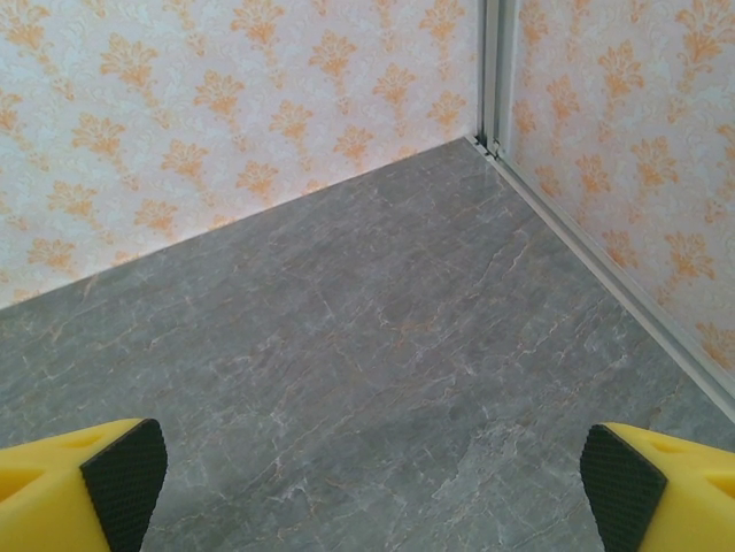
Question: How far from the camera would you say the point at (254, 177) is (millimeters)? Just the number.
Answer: 613

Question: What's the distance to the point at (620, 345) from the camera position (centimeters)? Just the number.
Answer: 41.9

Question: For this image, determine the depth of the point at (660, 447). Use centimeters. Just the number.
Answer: 7.7

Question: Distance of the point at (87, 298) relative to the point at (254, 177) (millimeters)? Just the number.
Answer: 265

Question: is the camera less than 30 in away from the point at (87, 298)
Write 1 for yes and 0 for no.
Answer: 1

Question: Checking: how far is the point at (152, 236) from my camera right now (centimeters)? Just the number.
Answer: 61.8

